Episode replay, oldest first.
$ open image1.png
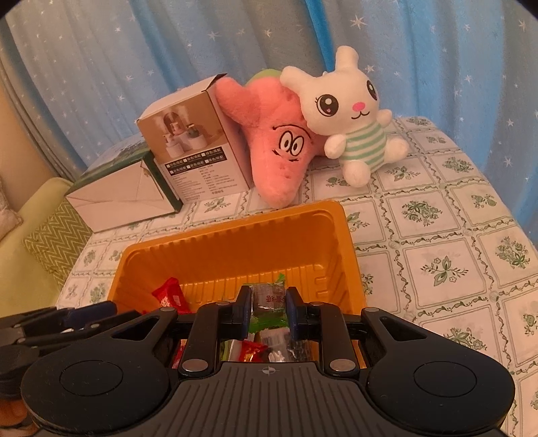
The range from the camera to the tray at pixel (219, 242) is 262 mm.
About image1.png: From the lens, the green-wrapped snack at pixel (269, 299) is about 134 mm away.
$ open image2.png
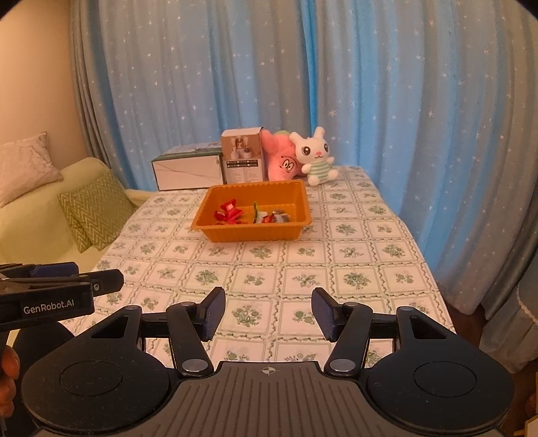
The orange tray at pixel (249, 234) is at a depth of 569 mm.
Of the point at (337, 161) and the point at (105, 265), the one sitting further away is the point at (337, 161).
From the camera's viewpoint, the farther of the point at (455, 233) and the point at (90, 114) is the point at (90, 114).
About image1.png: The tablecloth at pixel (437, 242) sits 236 mm from the camera.
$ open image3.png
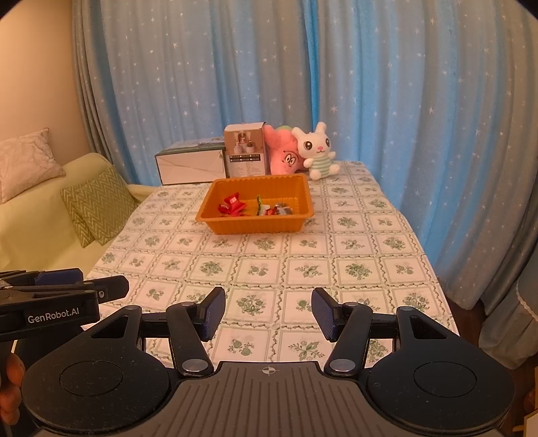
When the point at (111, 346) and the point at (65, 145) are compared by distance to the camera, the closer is the point at (111, 346).
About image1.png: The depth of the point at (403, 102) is 421 mm.
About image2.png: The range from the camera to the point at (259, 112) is 1012 mm.
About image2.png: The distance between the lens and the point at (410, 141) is 854 mm.
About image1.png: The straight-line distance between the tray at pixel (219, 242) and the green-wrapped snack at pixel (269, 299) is 141 mm.
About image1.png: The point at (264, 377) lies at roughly 53 mm from the camera.
